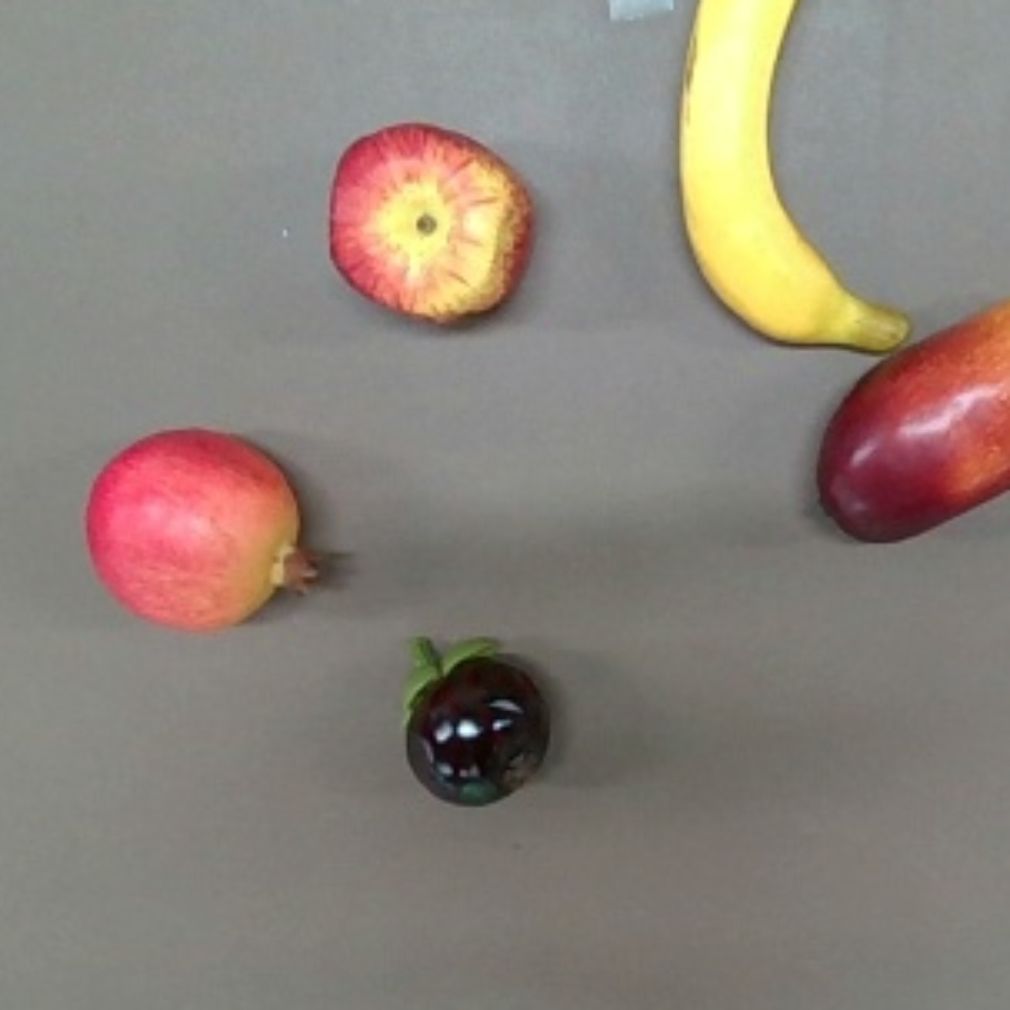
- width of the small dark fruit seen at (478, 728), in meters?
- 0.057 m
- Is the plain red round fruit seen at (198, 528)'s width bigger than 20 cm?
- no
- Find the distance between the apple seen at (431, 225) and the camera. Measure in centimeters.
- 44.3 cm
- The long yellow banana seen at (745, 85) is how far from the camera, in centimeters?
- 45.3 cm
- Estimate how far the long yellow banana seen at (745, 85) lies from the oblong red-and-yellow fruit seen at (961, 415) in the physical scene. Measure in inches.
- 5.5 in
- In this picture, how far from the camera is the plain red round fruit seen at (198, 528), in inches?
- 18.5 in
